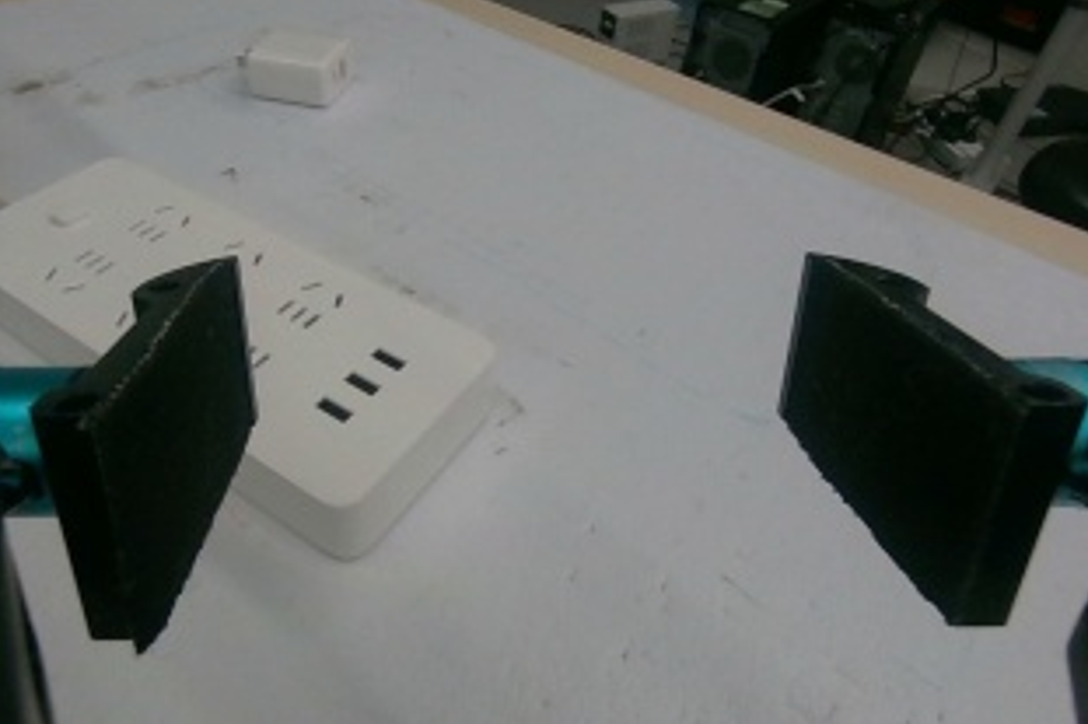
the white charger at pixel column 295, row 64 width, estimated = 2.3 in
